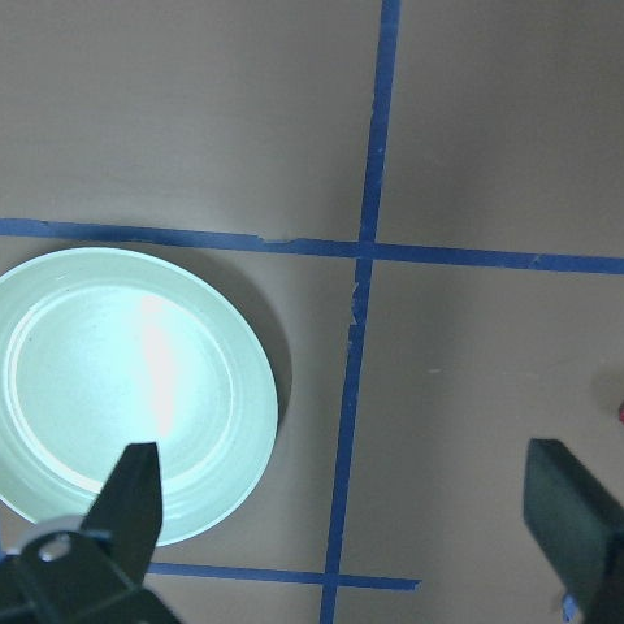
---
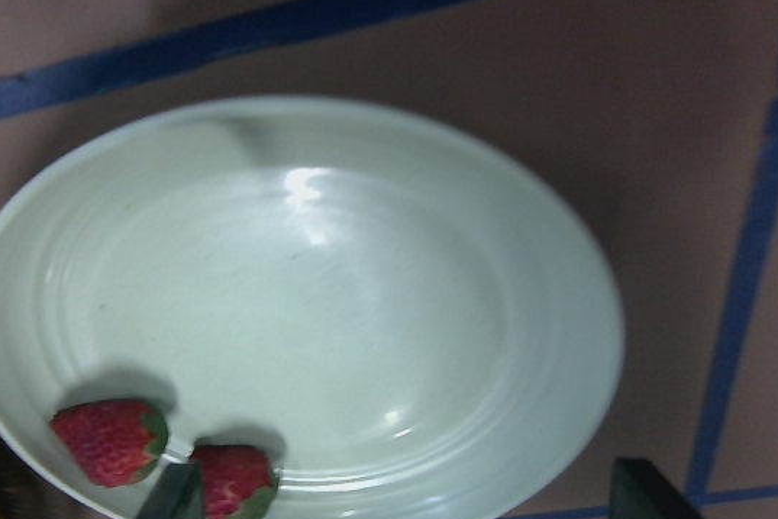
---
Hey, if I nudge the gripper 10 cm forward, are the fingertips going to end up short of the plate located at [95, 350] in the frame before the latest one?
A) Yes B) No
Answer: A)
